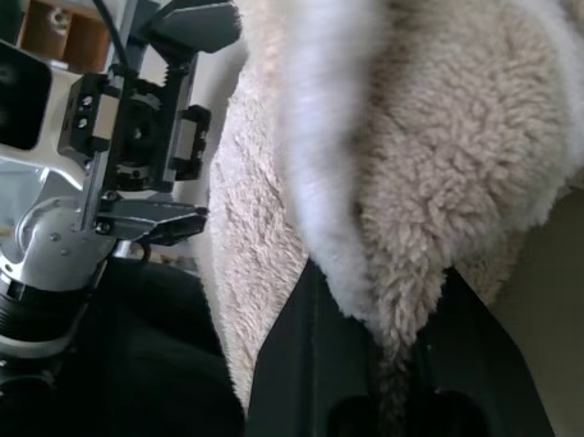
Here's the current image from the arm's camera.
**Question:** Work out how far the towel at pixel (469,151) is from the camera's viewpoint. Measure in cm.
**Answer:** 5.9 cm

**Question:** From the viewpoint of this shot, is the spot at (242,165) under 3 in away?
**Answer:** no

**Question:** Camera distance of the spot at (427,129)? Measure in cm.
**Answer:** 6.0 cm

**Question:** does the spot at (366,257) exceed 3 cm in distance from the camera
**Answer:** yes

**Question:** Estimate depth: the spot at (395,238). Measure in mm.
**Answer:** 61 mm

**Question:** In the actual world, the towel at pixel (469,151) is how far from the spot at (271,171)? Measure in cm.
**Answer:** 5.2 cm

